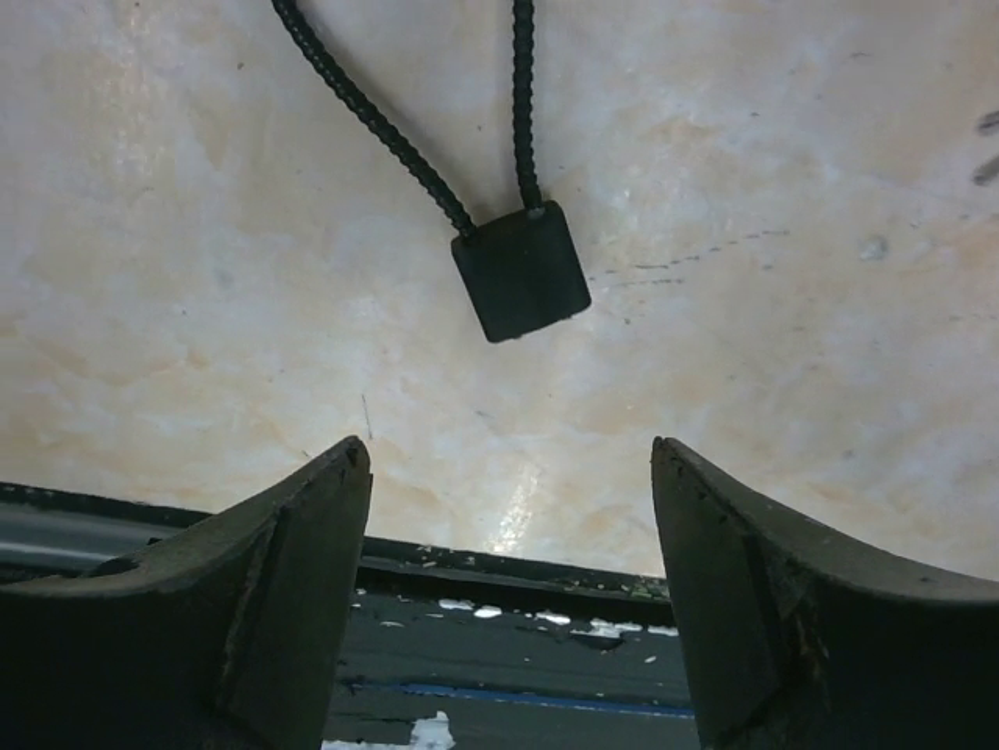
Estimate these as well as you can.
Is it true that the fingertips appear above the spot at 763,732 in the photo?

Yes.

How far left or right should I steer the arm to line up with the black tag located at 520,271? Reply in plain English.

The off-center distance of the black tag located at 520,271 from the gripper centerline is 0.2 cm to the right.

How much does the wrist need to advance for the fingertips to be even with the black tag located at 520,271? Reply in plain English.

Moving straight along its axis, the tool tip reaches the level of the black tag located at 520,271 after 5.1 cm.

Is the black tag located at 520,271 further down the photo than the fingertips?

No.

